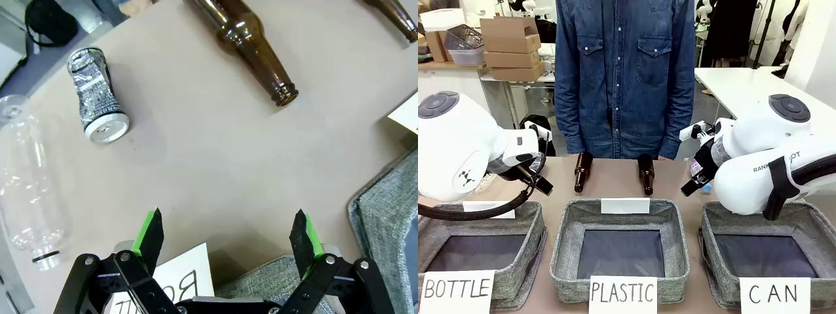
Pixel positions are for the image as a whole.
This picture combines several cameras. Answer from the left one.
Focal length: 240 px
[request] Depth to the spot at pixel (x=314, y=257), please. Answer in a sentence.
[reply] I'd estimate 96mm.
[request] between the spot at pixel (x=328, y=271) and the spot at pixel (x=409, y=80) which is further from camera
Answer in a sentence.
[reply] The spot at pixel (x=409, y=80) is deeper.
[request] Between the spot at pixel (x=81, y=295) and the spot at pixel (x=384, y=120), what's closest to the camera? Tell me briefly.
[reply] Closer: the spot at pixel (x=81, y=295)
